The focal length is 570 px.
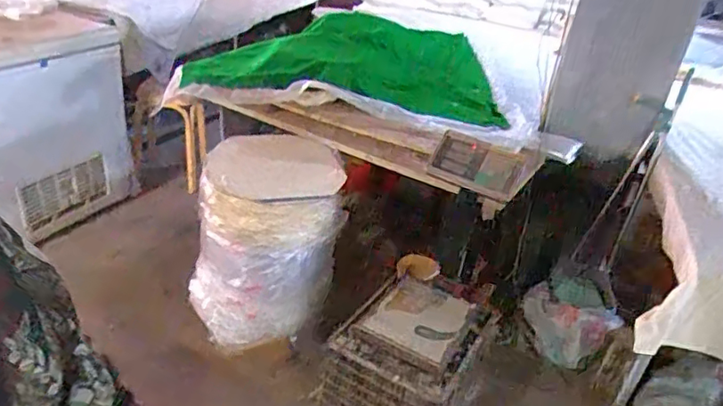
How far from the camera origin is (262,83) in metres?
2.21

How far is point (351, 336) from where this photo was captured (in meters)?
1.68

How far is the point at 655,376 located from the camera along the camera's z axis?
2018 mm

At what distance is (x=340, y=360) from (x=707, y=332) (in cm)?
101.5

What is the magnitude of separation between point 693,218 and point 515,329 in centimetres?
84.9

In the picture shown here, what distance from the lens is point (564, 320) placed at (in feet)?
7.15

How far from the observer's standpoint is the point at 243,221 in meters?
1.70

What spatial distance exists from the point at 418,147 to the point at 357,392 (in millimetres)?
805

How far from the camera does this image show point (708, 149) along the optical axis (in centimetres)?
226.4

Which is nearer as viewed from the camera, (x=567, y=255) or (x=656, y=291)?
(x=656, y=291)

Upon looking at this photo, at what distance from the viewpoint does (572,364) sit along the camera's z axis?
7.055ft

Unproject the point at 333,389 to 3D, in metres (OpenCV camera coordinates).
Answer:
(-0.091, 0.605, 1.834)

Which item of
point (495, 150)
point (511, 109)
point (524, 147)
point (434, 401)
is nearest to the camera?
point (434, 401)

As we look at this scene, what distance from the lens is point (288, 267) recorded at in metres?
1.77

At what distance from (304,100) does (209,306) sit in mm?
801

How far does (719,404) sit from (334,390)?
1.30 m

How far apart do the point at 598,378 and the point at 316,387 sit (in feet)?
3.35

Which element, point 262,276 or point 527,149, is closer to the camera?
point 262,276

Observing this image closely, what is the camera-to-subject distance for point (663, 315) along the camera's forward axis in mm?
1480

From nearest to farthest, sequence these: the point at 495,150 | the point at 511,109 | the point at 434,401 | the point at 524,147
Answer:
the point at 434,401
the point at 495,150
the point at 524,147
the point at 511,109

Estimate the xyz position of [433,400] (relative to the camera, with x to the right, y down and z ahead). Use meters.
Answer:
(0.197, 0.541, 1.551)

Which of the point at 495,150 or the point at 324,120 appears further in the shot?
the point at 324,120

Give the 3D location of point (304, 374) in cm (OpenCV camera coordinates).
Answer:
(-20.1, 59.9, 197.7)
